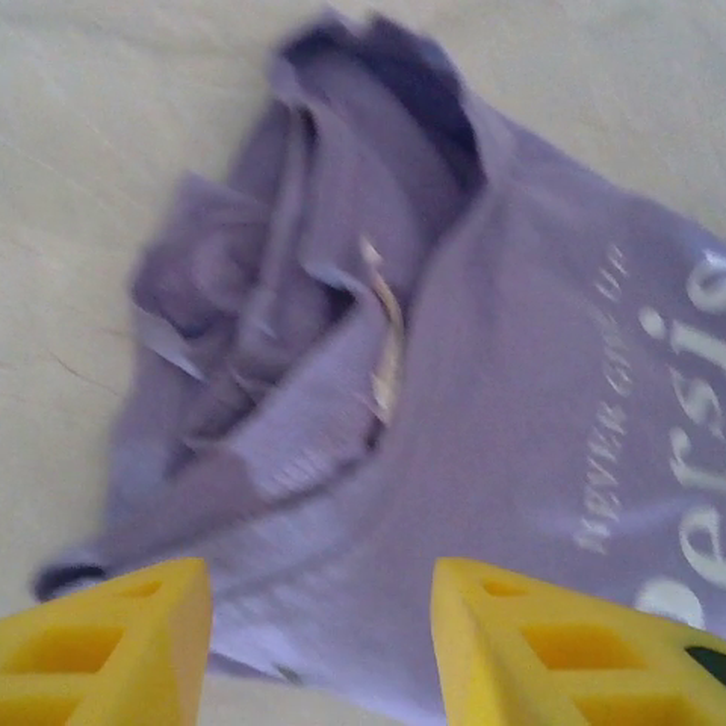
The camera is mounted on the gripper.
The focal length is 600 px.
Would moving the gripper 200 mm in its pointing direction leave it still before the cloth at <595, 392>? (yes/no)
No.
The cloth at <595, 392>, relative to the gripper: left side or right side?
right
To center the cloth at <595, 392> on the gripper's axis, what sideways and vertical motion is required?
96 mm right, 26 mm down.
